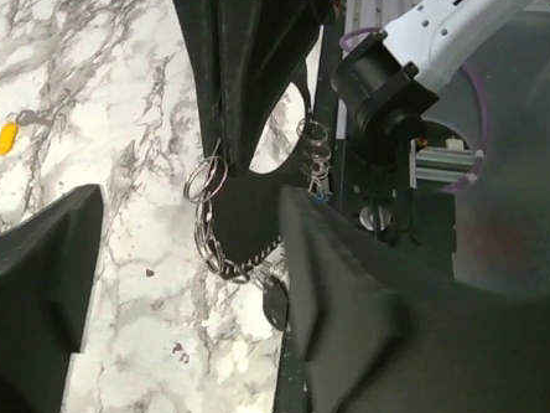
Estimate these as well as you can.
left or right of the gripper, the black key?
right
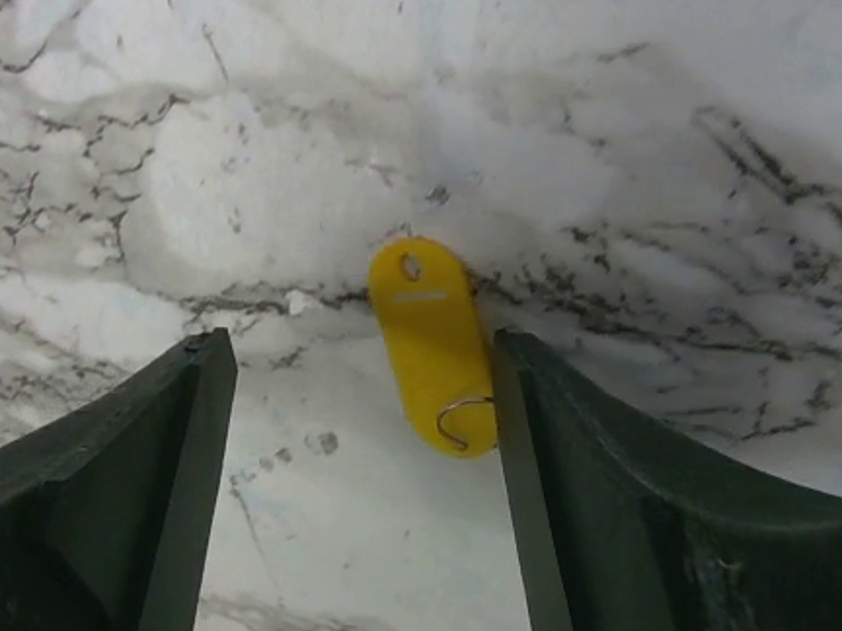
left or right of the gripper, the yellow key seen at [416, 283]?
right
